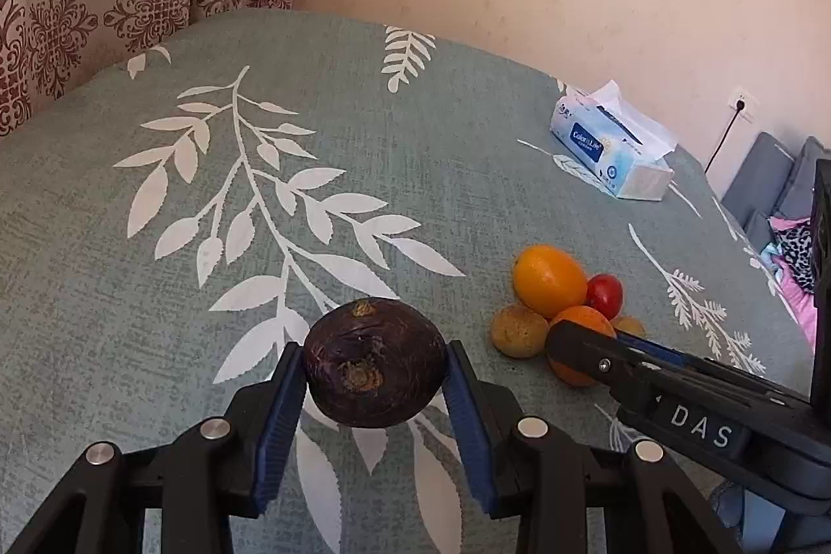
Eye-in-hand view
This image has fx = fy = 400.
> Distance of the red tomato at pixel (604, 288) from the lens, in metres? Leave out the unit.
0.203
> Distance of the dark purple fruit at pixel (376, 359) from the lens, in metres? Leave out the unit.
0.107
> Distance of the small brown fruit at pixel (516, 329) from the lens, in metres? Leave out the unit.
0.173
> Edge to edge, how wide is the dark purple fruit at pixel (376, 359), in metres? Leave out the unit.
0.041
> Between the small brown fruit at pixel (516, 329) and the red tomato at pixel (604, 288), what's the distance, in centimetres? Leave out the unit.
7.5
